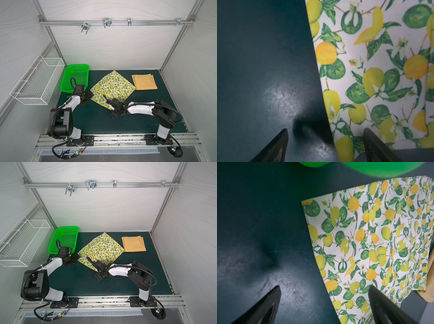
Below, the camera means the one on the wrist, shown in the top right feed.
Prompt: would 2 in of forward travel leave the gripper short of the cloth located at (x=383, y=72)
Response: no

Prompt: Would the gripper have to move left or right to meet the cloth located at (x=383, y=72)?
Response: right

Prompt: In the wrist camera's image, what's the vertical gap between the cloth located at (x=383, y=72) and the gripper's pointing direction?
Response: up by 2.1 in

